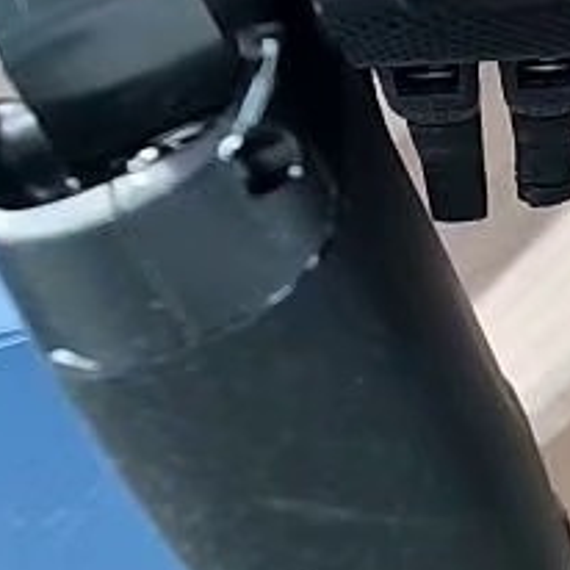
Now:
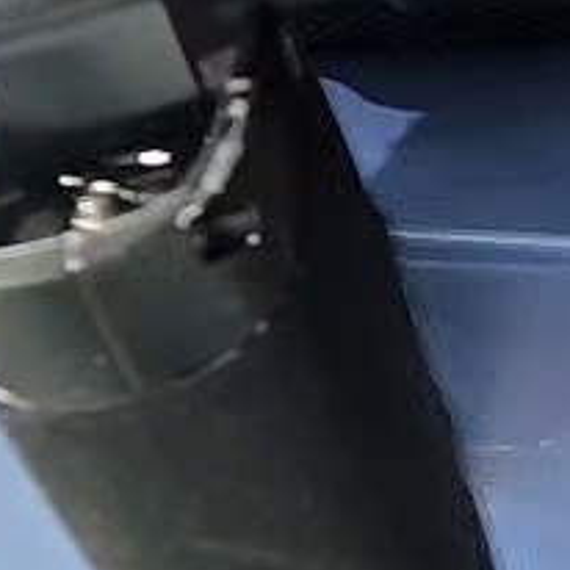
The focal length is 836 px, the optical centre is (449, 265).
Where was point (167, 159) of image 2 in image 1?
moved
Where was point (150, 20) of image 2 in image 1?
moved
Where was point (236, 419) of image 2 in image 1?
on the gripper
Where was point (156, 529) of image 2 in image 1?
on the gripper
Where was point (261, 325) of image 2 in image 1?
on the gripper
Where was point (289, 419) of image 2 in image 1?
on the gripper
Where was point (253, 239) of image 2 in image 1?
on the gripper
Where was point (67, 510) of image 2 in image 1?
on the gripper
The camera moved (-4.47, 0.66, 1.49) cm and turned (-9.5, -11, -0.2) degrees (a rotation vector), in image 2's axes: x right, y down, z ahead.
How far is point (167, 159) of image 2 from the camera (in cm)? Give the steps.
Match in image 1: it moved, so can't triangulate
Depth ~ 6.0 cm
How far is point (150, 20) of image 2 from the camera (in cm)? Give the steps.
Match in image 1: it moved, so can't triangulate
Depth ~ 5.5 cm
